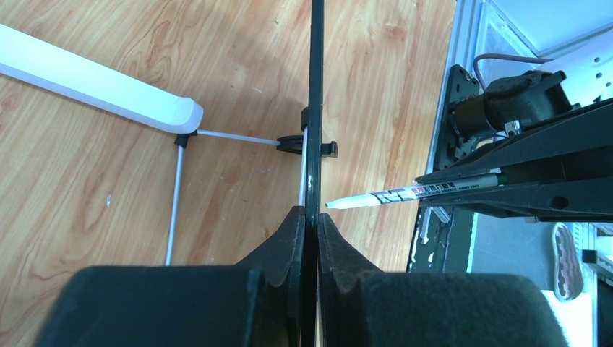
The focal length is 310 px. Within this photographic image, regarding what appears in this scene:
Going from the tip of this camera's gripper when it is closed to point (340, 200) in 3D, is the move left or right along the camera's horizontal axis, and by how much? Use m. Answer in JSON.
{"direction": "right", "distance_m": 0.022}

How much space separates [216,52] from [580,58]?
420 millimetres

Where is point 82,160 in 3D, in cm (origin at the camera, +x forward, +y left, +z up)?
(25.3, 18.8, 1.4)

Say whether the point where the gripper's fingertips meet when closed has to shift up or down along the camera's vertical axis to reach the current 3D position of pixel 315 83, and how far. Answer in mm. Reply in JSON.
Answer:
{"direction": "up", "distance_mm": 59}

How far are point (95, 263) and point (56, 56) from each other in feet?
0.533

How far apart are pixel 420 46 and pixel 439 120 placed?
0.397ft

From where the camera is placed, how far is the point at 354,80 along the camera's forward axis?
1.358 feet

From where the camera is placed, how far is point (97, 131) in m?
0.261

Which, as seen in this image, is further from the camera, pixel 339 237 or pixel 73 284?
pixel 339 237

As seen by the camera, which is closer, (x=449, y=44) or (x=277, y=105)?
(x=277, y=105)

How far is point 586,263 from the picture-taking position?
703mm

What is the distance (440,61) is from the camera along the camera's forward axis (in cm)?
51.7

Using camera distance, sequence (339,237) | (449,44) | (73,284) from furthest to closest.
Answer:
1. (449,44)
2. (339,237)
3. (73,284)

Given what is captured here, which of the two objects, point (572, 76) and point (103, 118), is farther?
point (572, 76)

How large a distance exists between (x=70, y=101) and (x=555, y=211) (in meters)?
0.371

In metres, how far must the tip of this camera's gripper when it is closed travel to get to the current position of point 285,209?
0.193

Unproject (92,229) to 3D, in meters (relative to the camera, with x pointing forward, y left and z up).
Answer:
(0.251, 0.178, -0.043)

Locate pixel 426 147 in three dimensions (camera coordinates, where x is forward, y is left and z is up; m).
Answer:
(0.472, -0.174, 0.044)

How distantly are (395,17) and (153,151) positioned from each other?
1.303 feet

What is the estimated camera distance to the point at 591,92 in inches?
14.29

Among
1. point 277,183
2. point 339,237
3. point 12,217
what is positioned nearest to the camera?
point 339,237

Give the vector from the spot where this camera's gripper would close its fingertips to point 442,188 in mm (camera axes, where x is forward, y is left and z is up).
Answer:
(69, -92, 10)

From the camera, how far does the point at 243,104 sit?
331 mm

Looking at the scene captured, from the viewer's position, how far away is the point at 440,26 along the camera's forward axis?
0.529 meters

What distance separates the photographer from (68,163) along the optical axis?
24.8 cm

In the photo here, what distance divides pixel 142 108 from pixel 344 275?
0.250m

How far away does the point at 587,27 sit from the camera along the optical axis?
2.080 feet
